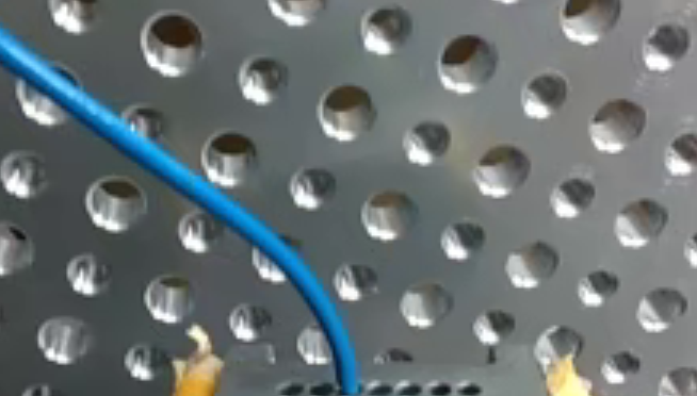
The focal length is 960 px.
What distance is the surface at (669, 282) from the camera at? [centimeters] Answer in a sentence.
The distance from the camera to the surface at (669, 282) is 17.6 centimeters.

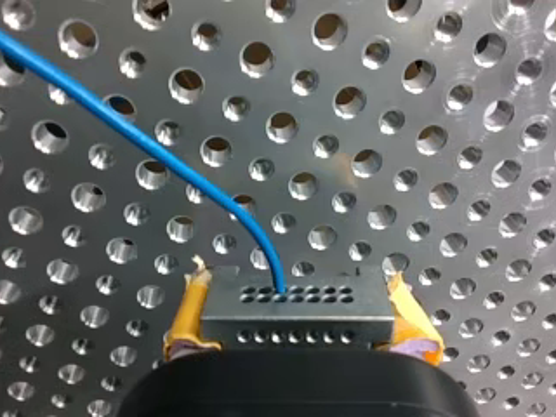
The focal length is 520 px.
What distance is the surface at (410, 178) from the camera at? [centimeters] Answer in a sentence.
The distance from the camera to the surface at (410, 178) is 16.4 centimeters.

